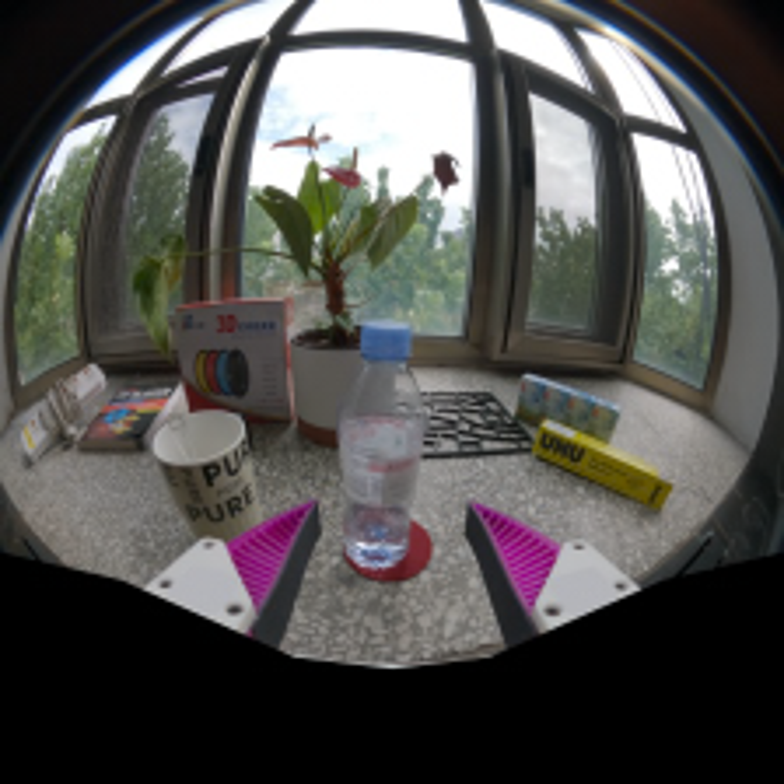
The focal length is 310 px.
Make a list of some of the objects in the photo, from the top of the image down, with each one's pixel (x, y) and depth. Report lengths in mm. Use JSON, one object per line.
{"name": "green potted plant", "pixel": [327, 229], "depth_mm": 429}
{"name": "3D filament box", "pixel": [232, 355], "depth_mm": 445}
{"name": "white plant pot", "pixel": [323, 379], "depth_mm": 406}
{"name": "light blue tissue pack", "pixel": [540, 397], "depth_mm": 515}
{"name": "clear plastic water bottle", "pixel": [383, 421], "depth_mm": 188}
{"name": "black lattice trivet", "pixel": [460, 421], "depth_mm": 540}
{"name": "yellow UHU glue box", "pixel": [561, 446], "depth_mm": 402}
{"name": "white paper cup", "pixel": [173, 467], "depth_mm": 177}
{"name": "red round coaster", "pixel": [418, 558], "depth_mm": 266}

